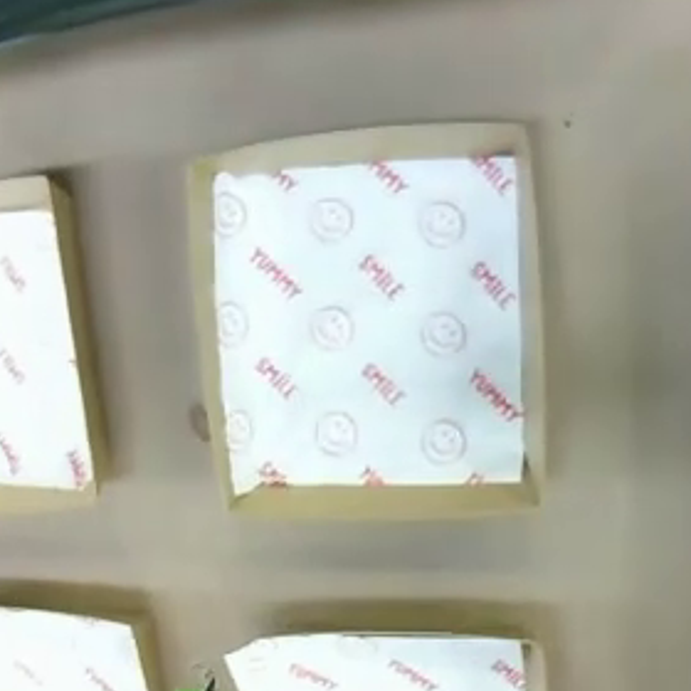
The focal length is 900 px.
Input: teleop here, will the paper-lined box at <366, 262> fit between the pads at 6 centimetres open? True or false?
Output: False
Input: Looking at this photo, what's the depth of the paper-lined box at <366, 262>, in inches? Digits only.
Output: 13.8
